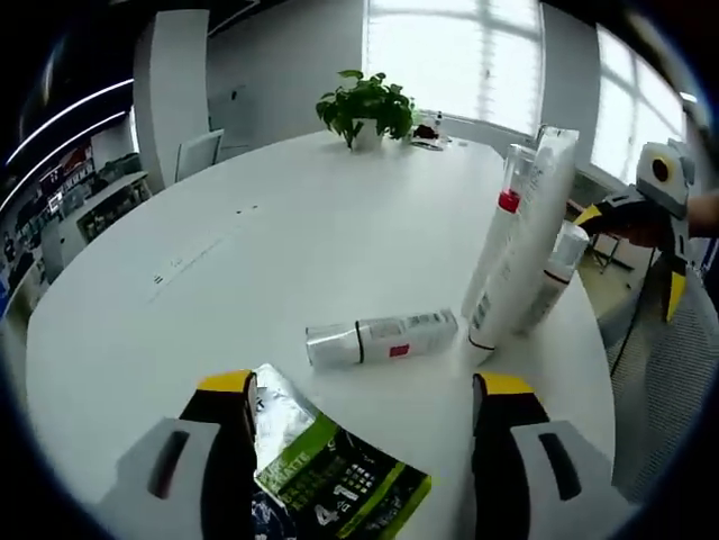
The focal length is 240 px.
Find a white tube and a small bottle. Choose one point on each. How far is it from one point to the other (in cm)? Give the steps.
White tube: at (515, 276), depth ~ 11.6 cm
Small bottle: at (393, 338), depth ~ 17.5 cm
Gap across the image ~ 8.0 cm
Depth gap = 17.5 - 11.6 = 5.9 cm
Straight-line distance = sqrt(gap across the image**2 + depth gap**2) = sqrt(8.0**2 + 5.9**2) = 9.9 cm
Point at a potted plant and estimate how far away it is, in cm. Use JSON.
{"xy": [371, 109], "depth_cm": 68.6}
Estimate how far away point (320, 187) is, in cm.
49.7
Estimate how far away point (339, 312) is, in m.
0.230
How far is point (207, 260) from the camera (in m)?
0.289
